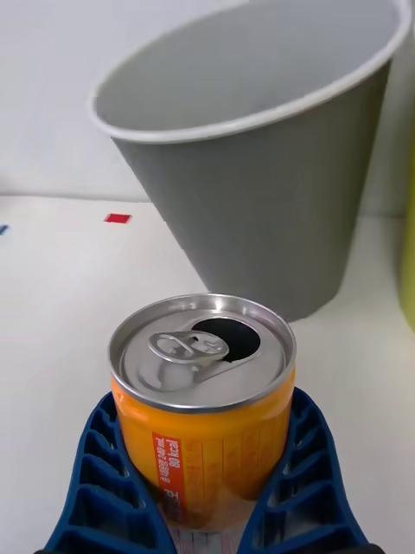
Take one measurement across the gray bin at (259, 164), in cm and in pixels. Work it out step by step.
True span ≈ 19.5 cm
Opposite edges: (93, 93), (368, 166)
Apparent span = sqrt((368 - 93)^2 + (166 - 93)^2) = 285 px
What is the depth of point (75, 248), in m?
0.508
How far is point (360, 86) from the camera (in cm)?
16.4
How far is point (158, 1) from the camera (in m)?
0.303
